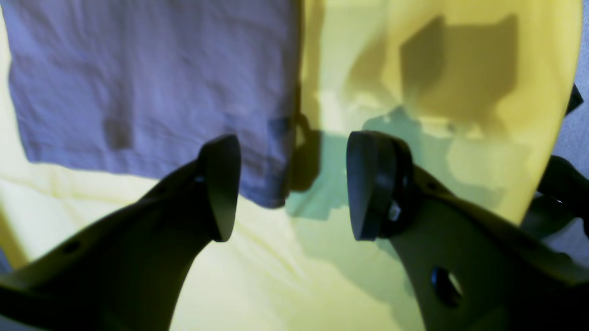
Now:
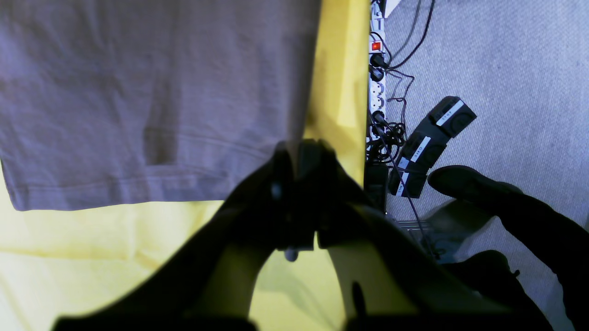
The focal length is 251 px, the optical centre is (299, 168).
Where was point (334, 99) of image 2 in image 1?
[522, 93]
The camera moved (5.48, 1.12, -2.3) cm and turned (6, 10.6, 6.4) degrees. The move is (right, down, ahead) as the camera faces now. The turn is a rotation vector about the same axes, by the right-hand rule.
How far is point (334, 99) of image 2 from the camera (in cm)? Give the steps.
Same point in image 1: (522, 93)
Lens distortion: small
Corrected for the turn = (522, 93) rotated by (-6, -10.6, -6.4) degrees = (439, 110)
Shift in x = 439 − 334 = 105 px
Pixels from centre = 439 − 299 = 140 px
Depth = (focal length × move right − pixels from centre × move ahead) ÷ shift = (251 × 5.48 − 140 × (-2.3)) ÷ 105 = (1375.48 − (-322)) ÷ 105 = 1697.48 ÷ 105 = 16.2 cm
